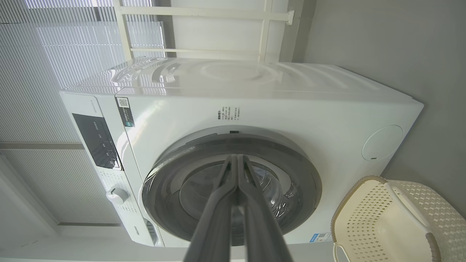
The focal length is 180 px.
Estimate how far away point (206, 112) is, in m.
0.362
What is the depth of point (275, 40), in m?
1.020
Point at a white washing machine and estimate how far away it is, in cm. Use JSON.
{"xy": [167, 114], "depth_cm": 35.9}
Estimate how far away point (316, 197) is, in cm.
43.6
